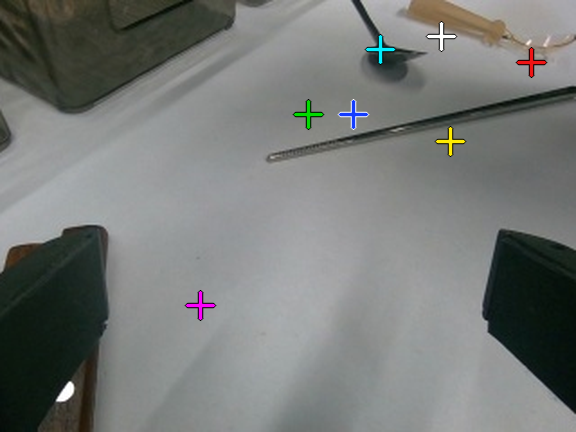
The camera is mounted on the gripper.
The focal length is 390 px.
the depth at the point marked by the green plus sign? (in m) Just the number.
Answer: 0.227
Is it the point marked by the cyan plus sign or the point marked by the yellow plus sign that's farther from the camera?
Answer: point marked by the cyan plus sign
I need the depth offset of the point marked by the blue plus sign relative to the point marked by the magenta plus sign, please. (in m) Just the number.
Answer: 0.093
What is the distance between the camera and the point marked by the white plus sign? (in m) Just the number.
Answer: 0.323
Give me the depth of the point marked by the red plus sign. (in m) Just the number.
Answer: 0.317
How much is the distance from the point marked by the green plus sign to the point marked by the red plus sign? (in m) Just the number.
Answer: 0.208
